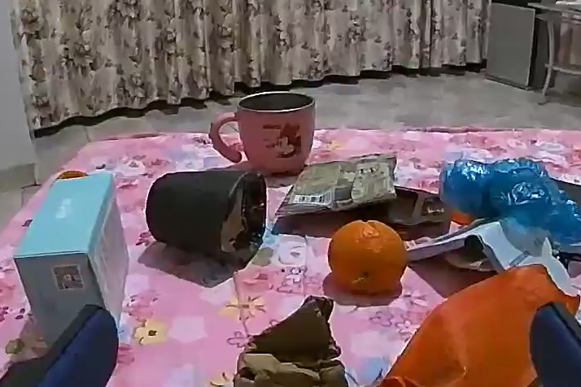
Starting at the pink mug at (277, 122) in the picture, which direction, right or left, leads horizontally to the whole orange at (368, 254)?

Right

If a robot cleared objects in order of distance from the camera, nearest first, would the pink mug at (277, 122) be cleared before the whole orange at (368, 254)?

No

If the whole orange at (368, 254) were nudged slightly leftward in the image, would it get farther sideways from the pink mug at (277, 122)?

No

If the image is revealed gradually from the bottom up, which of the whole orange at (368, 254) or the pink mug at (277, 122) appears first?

The whole orange

